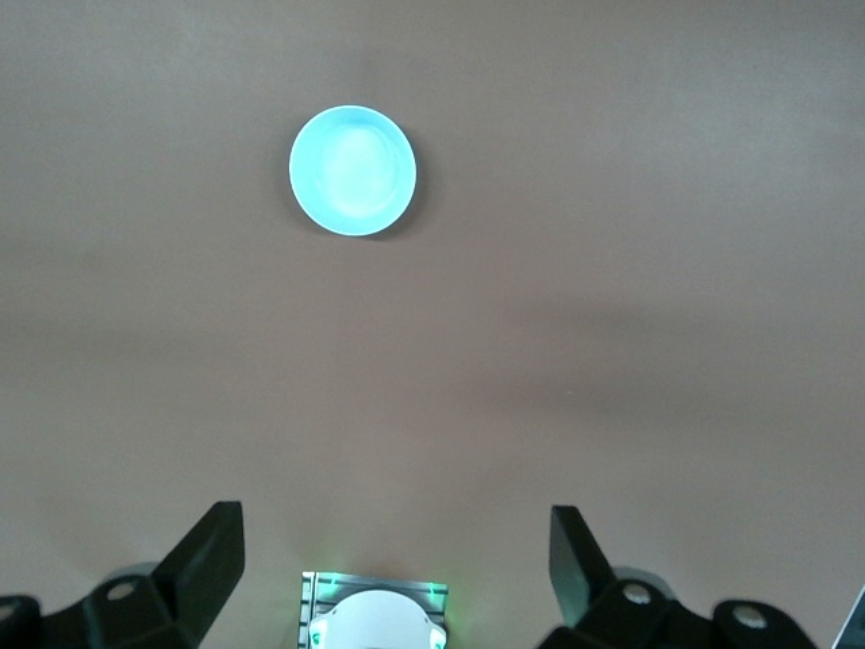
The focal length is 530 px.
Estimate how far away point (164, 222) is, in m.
0.543
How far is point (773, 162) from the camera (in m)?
0.530
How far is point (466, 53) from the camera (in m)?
0.505
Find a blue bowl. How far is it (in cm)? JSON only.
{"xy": [353, 169], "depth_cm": 53.1}
